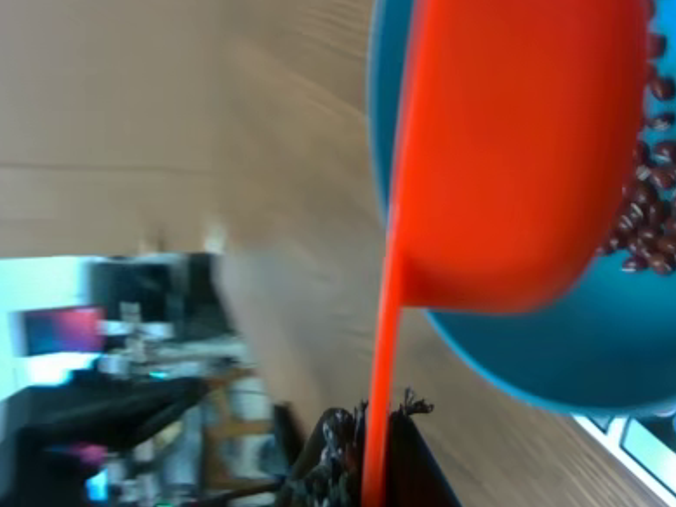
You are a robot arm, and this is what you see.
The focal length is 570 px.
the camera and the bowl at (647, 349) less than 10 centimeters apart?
no

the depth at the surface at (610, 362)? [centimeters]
In camera coordinates, the surface at (610, 362) has a depth of 14.2 centimeters.

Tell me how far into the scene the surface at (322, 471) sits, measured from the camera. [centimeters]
The surface at (322, 471) sits 7.2 centimeters from the camera.

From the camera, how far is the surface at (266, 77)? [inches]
The surface at (266, 77) sits 27.8 inches from the camera.

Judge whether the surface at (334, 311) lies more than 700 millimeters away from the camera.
no

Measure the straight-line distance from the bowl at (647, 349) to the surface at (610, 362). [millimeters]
The distance from the bowl at (647, 349) to the surface at (610, 362) is 10 millimeters.

